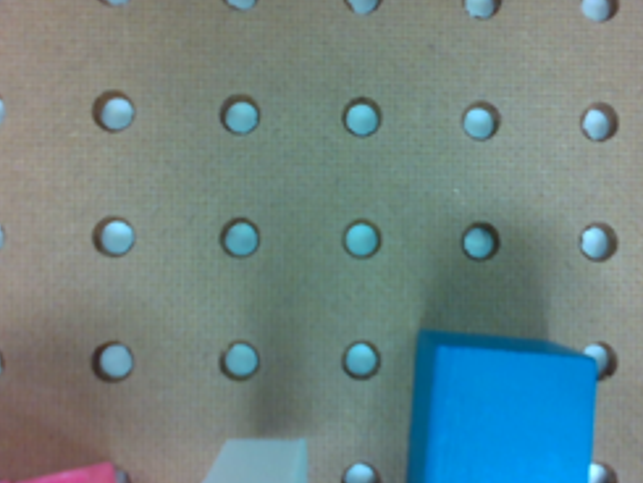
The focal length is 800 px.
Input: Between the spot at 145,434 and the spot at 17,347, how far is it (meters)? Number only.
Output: 0.030
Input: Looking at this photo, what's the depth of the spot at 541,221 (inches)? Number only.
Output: 6.5
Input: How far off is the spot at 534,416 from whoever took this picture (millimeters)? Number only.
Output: 135
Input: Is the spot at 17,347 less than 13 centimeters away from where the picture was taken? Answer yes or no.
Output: No.
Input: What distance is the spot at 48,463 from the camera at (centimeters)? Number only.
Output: 16.0
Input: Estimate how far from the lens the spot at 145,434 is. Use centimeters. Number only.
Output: 16.1
